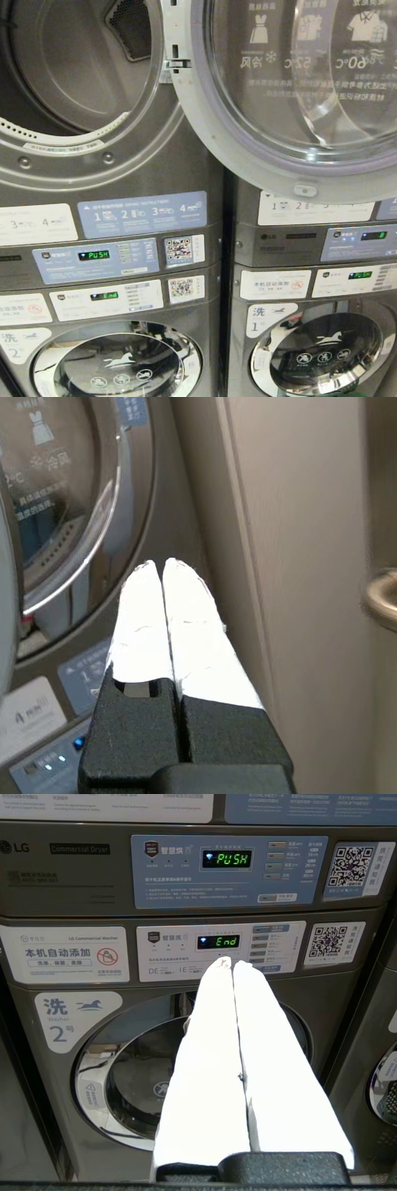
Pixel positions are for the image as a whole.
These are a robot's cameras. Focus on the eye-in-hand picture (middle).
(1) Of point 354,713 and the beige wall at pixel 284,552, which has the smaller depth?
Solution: the beige wall at pixel 284,552
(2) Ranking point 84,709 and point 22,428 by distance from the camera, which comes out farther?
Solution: point 84,709
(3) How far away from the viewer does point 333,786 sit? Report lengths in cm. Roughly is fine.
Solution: roughly 111 centimetres
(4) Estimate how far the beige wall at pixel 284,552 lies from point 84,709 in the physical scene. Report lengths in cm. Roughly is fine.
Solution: roughly 42 centimetres
